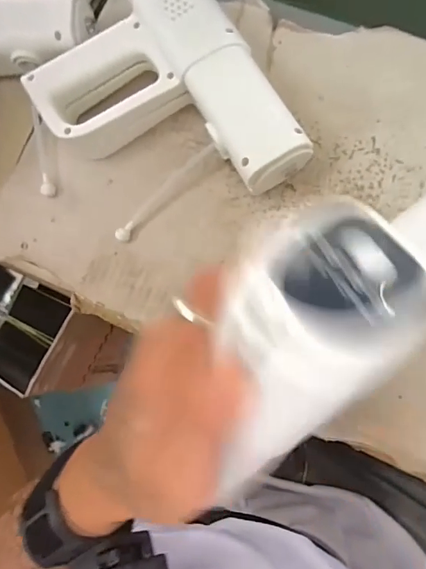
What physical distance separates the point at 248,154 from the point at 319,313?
240mm

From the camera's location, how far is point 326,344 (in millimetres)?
138

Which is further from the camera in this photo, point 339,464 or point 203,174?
point 339,464

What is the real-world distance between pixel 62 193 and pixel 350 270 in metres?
0.355

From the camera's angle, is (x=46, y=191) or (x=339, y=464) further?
(x=339, y=464)

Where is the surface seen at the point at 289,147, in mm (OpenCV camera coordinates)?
(61, -109, 351)

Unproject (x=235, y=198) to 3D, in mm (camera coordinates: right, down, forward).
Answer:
(21, -80, 411)

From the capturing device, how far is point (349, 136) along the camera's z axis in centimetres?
40.0

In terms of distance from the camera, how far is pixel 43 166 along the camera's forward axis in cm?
43.2

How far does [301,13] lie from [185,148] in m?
0.177

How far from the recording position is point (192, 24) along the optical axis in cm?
36.3

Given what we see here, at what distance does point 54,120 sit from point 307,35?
24.4cm

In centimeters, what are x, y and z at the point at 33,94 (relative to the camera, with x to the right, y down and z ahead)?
(-15.8, -16.7, 39.1)

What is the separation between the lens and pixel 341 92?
0.404 metres

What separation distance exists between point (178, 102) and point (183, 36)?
0.053 meters

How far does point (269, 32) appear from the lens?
415 millimetres

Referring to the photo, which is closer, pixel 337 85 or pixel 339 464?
pixel 337 85

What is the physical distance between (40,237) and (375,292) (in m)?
0.368

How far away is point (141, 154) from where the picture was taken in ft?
1.402

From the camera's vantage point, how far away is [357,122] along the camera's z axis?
1.310 feet

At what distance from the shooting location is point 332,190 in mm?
400
